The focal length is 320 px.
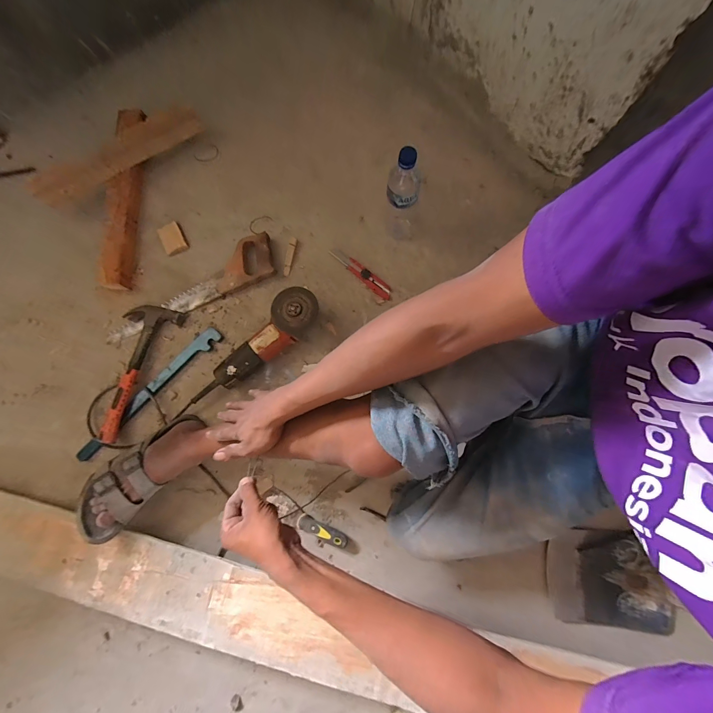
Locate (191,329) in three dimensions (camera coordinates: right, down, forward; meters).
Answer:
(-0.387, -0.064, 0.754)

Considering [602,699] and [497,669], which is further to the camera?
[497,669]

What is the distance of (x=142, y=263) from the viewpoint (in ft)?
2.559

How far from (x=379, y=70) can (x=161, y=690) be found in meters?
1.421

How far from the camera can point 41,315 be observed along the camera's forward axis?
2.527 ft

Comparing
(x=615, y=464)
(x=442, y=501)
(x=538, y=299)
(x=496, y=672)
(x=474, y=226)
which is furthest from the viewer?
(x=474, y=226)

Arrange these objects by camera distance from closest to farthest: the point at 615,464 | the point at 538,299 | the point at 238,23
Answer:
the point at 538,299 < the point at 615,464 < the point at 238,23

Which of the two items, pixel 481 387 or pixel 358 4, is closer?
pixel 481 387

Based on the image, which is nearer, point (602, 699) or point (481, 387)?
point (602, 699)

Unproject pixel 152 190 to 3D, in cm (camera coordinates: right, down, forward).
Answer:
(-50.7, -41.2, 80.1)

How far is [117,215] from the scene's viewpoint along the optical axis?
0.763 meters

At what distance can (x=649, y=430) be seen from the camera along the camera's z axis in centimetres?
29.5

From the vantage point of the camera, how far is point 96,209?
784 mm

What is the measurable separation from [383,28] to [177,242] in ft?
2.357

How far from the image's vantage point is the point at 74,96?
2.746 ft

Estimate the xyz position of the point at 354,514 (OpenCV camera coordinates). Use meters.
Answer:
(-0.005, 0.333, 0.678)

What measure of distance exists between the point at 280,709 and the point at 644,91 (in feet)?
4.107

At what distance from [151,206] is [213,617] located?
2.980ft

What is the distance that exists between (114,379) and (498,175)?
1.028 metres

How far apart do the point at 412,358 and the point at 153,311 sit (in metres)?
0.673

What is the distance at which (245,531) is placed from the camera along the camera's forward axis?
388 millimetres

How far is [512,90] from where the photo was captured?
68.9cm

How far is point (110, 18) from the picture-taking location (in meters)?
0.797
